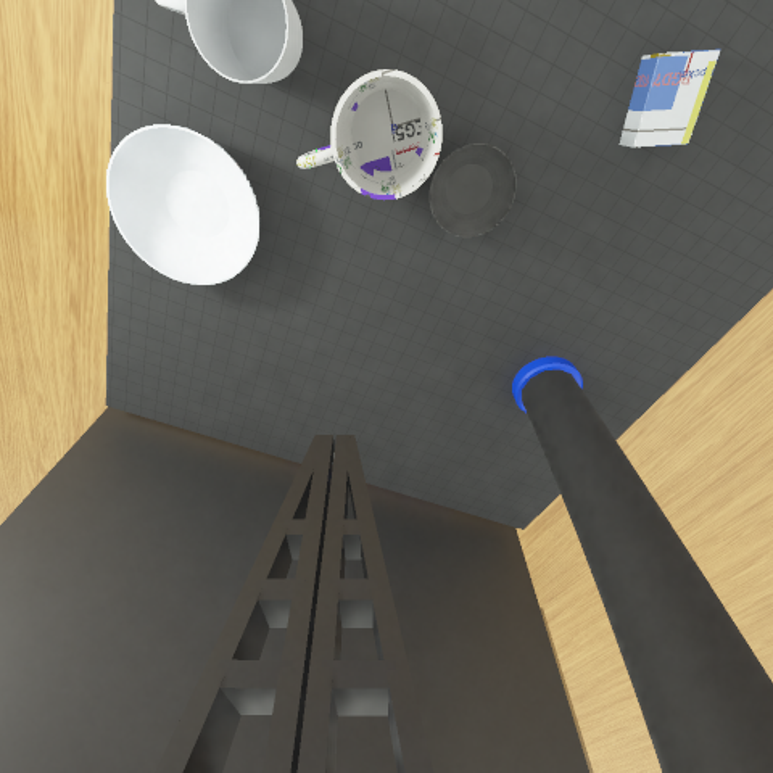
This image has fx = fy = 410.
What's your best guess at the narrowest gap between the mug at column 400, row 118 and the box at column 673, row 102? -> 19.0 cm.
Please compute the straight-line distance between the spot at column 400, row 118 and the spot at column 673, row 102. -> 24.4 cm.
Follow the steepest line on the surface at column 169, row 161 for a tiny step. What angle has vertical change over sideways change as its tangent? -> 26 degrees.
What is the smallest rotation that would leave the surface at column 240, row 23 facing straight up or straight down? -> 0 degrees.
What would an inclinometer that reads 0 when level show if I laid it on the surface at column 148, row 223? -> 33 degrees.
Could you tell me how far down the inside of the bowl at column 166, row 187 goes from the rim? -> 3.7 cm.
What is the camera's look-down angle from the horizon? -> 55 degrees.
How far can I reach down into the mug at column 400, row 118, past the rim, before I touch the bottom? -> 9.2 cm.
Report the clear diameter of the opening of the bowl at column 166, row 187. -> 15.1 cm.
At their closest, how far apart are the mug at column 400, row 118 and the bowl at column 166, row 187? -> 5.8 cm.
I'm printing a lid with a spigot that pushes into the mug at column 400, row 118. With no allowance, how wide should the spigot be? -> 8.2 cm.
